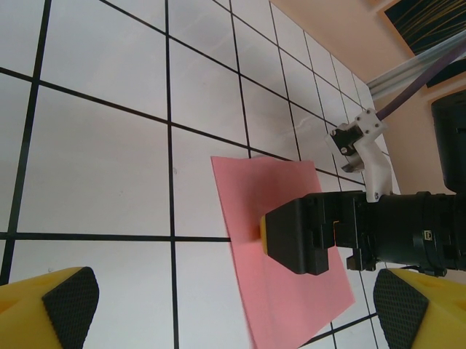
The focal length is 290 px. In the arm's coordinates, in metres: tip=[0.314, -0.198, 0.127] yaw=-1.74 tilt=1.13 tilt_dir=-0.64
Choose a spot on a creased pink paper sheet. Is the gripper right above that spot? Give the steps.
Creased pink paper sheet: pixel (288, 305)
Where the gripper would land: (97, 298)
Gap right in the image ≈ 0.183 m
Gap up in the image ≈ 0.003 m
Image right, in the arm's axes = (cos(yaw), sin(yaw)) = (cos(-1.74), sin(-1.74)) = (-0.168, -0.986)
Image up, in the arm's axes = (-sin(yaw), cos(yaw)) = (0.986, -0.168)
Move = gap right × image right + gap up × image up = 0.183 × (-0.168, -0.986) + 0.003 × (0.986, -0.168) = (-0.028, -0.181) m
Target = tip + move = (0.314, -0.198) + (-0.028, -0.181) = (0.286, -0.379) m
Distance to move = √((-0.028)² + (-0.181)²) = 0.183 m
Lined up (within 0.02 m)? 0.183 ≥ 0.02, so no
